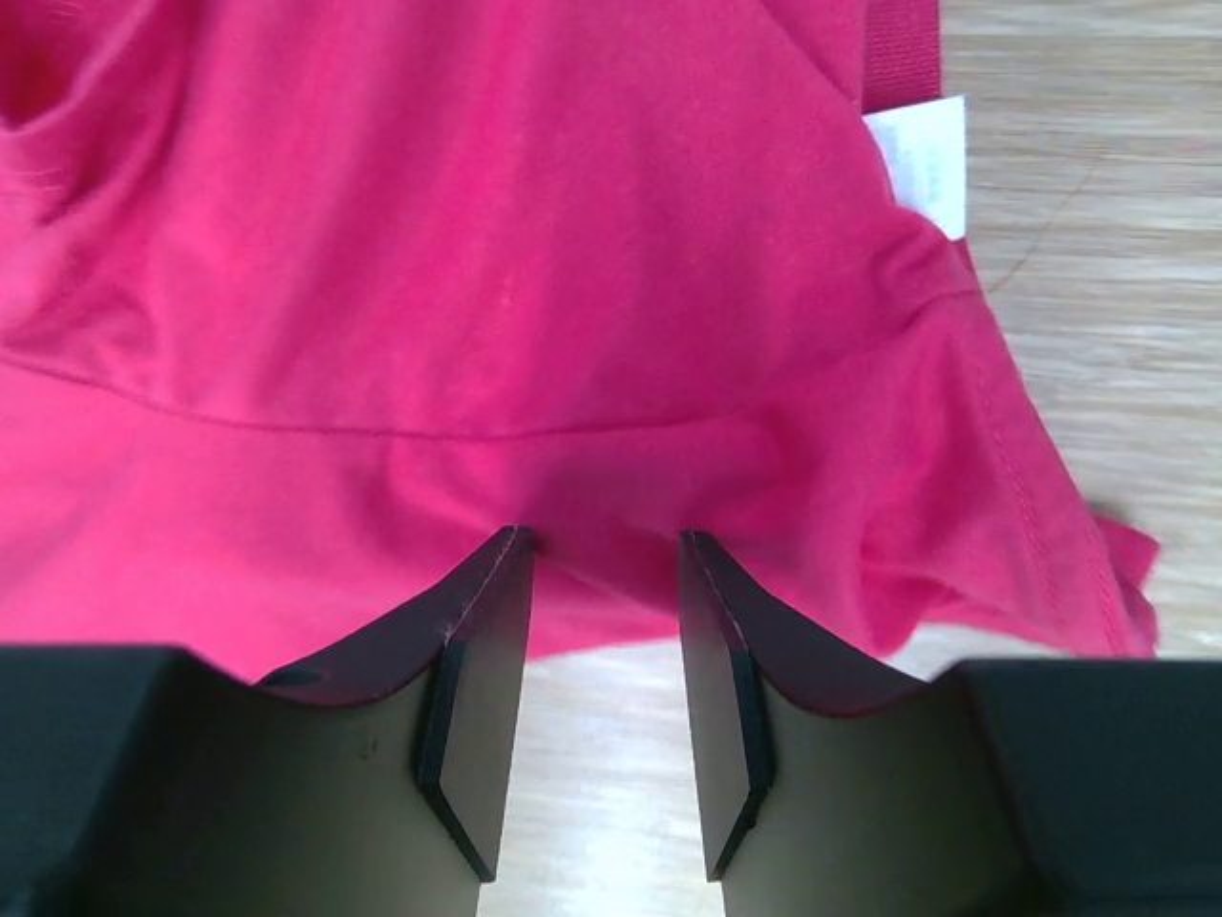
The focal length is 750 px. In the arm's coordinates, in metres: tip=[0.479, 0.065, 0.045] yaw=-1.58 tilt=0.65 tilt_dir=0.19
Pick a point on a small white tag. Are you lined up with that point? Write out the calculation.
Small white tag: pixel (923, 138)
Where the gripper would land if it went straight down: (608, 530)
Error right in the picture ≈ 0.059 m
Error up in the picture ≈ 0.080 m
Picture right, in the arm's axes = (cos(yaw), sin(yaw)) = (cos(-1.58), sin(-1.58)) = (-0.009, -1.000)
Picture up, in the arm's axes = (-sin(yaw), cos(yaw)) = (1.000, -0.009)
Move = error right * picture right + error up * picture up = 0.059 * (-0.009, -1.000) + 0.080 * (1.000, -0.009) = (0.079, -0.060) m
New position = tip + move = (0.479, 0.065) + (0.079, -0.060) = (0.558, 0.005) m
Length of the move = sqrt(0.079^2 + (-0.060)^2) = 0.099 m
Lined up (within 0.02 m)? 0.099 >= 0.02, so no
